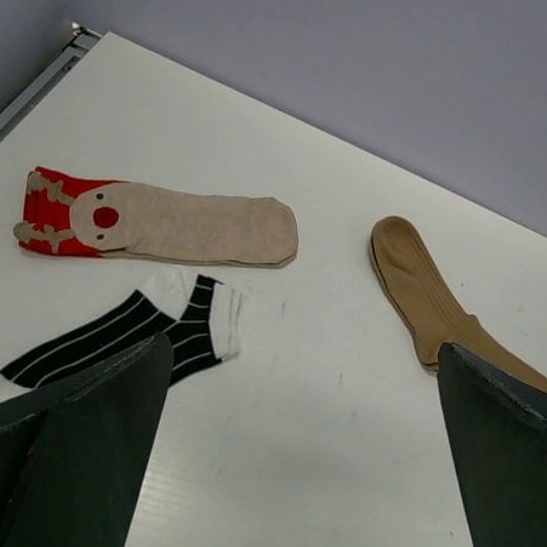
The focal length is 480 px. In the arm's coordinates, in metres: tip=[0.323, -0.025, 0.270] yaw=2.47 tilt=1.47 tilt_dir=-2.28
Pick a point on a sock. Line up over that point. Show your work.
Sock: at (72, 215)
Where the gripper would land: (187, 493)
Error right in the image ≈ -0.138 m
Error up in the image ≈ 0.212 m
Image right, in the arm's axes = (cos(yaw), sin(yaw)) = (cos(2.47), sin(2.47)) = (-0.783, 0.622)
Image up, in the arm's axes = (-sin(yaw), cos(yaw)) = (-0.622, -0.783)
Move = error right * image right + error up * image up = -0.138 * (-0.783, 0.622) + 0.212 * (-0.622, -0.783) = (-0.024, -0.252) m
New position = tip + move = (0.323, -0.025) + (-0.024, -0.252) = (0.299, -0.277) m
Distance to move = sqrt((-0.024)^2 + (-0.252)^2) = 0.253 m
Lined up to begin with (within 0.02 m)? 0.253 >= 0.02, so no
